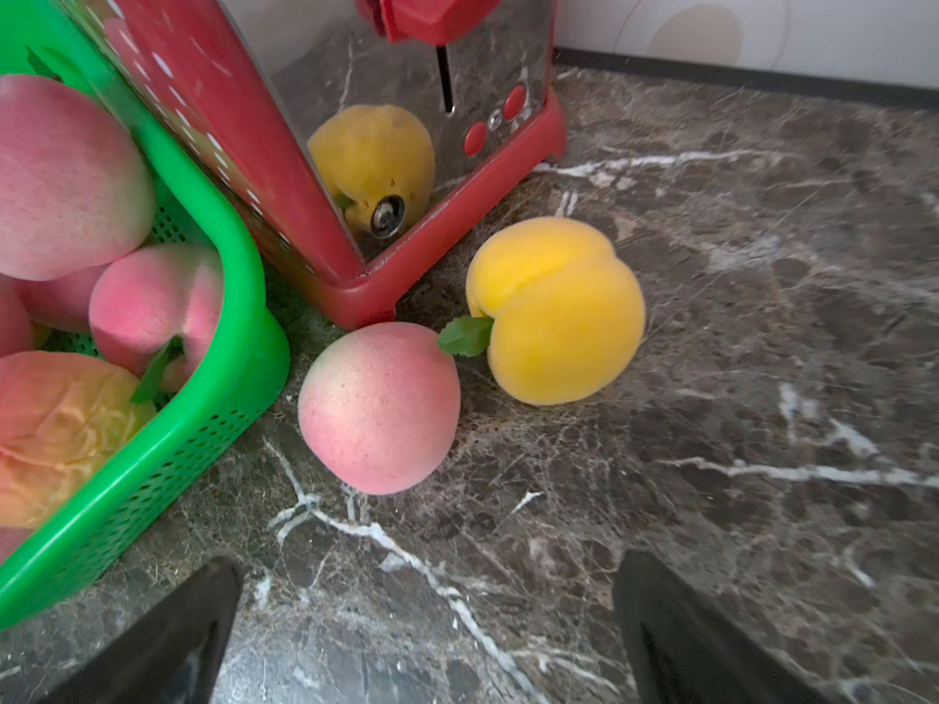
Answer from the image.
Find the gripper displacement, left-right and up-down in the camera view, that aligns it with the green basket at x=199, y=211.
Options: left 103mm / up 61mm | left 103mm / down 61mm | right 103mm / down 61mm | right 103mm / up 61mm
left 103mm / up 61mm
What's the forward offset of the green basket from the fingertips along the tool axis?
Options: 116mm | 56mm
116mm
how much to nudge the hand left or right for the pink peach at x=156, y=297
Options: left 133mm | right 133mm
left 133mm
How far ahead, along the approach direction, is the pink peach at x=156, y=297 from the gripper fingers?
Options: 78mm | 52mm | 35mm | 116mm
116mm
